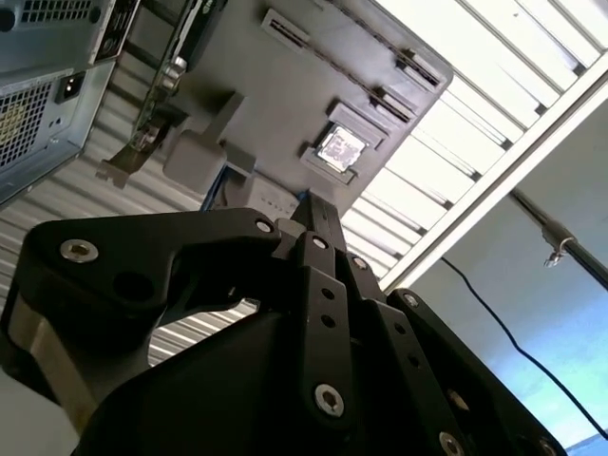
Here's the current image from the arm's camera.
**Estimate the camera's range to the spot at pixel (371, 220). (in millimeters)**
Roughly 402 mm

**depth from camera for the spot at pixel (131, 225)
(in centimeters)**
Roughly 8.4 cm

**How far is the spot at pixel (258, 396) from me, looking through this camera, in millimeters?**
Roughly 65 mm

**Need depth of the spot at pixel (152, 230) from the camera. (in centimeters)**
Roughly 8.6 cm

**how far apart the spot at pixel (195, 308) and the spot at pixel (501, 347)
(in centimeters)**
Roughly 191.2 cm

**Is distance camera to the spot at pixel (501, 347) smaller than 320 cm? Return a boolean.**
True

